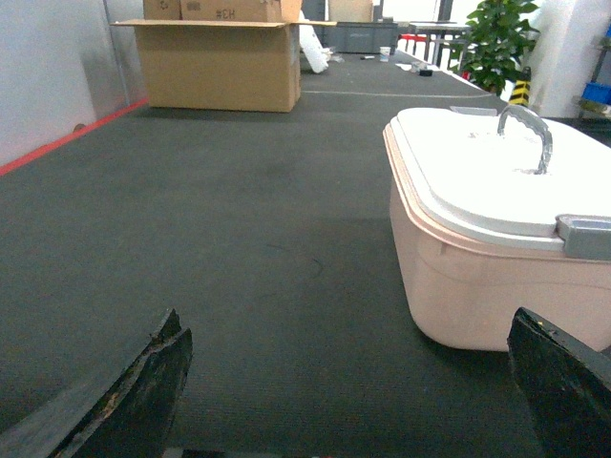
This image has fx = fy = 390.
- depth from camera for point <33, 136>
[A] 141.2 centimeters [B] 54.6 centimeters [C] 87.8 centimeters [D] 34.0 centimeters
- [C] 87.8 centimeters
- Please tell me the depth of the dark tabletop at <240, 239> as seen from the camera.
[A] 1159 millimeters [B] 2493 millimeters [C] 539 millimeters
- [C] 539 millimeters
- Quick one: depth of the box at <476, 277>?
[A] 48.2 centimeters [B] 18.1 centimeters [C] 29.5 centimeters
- [C] 29.5 centimeters
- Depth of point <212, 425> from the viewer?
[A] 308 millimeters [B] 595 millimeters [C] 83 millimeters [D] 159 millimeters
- [A] 308 millimeters
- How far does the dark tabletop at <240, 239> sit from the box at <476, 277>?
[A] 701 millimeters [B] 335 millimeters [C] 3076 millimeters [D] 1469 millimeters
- [B] 335 millimeters
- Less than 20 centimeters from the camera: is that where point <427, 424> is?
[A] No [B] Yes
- [A] No
